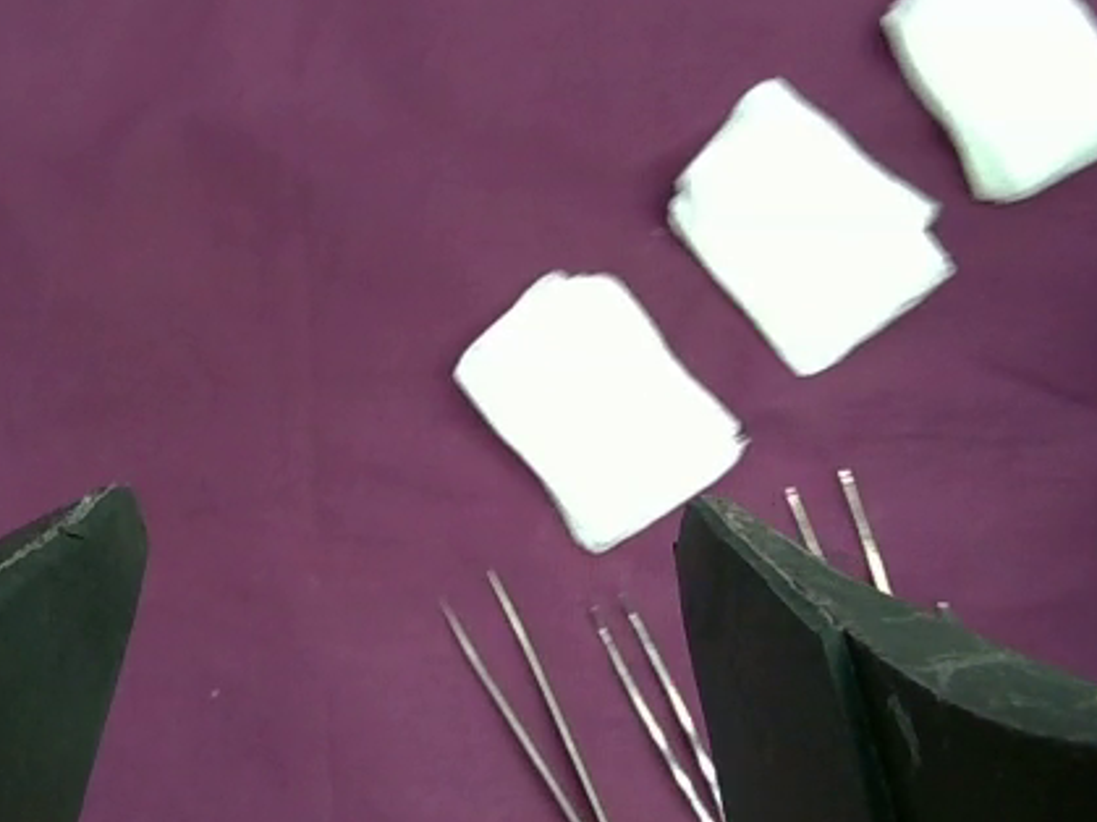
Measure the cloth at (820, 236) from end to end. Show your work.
Physical size ≈ 7.3 cm
Edge pixels: (726, 126), (891, 319)
Apparent size = √((891 − 726)² + (319 − 126)²) = 254 px
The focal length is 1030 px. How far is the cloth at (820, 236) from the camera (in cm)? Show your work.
Distance = focal length × physical size / apparent size = 1030 × 7.3 / 254 = 29.6 cm
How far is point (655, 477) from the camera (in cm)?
28.6
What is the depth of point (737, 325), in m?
0.301
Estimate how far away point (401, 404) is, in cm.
29.6
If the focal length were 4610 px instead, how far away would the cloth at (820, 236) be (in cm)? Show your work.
Distance = focal length × physical size / apparent size = 4610 × 7.3 / 254 = 132.5 cm
